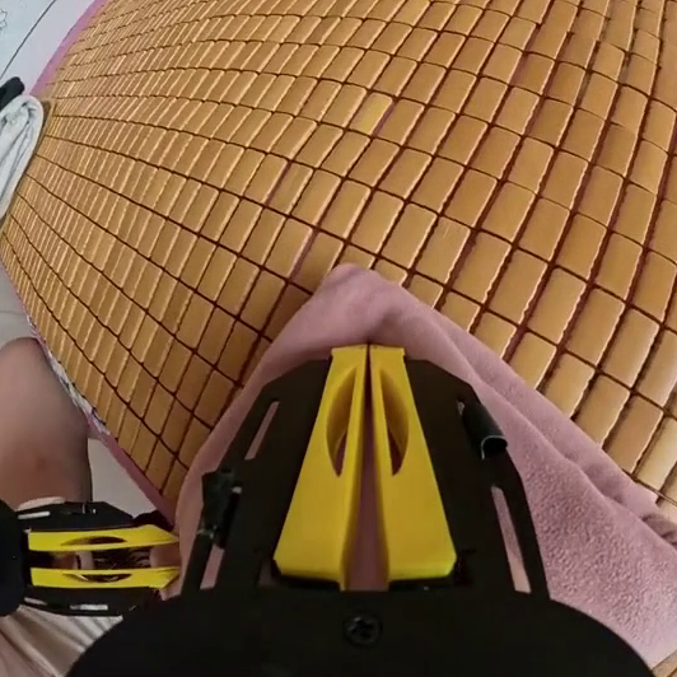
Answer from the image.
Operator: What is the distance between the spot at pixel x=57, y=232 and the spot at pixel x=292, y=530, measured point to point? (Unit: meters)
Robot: Looks like 0.443 meters.
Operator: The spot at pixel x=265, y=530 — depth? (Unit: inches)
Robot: About 2.5 inches.
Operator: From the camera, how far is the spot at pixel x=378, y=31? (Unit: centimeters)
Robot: I'd say 20.6 centimeters.
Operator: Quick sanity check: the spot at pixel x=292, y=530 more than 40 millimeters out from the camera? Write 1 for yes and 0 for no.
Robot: 1
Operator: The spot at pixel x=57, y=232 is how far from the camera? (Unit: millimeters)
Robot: Close to 331 millimeters.
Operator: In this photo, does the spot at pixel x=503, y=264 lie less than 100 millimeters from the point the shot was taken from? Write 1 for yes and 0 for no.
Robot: 0
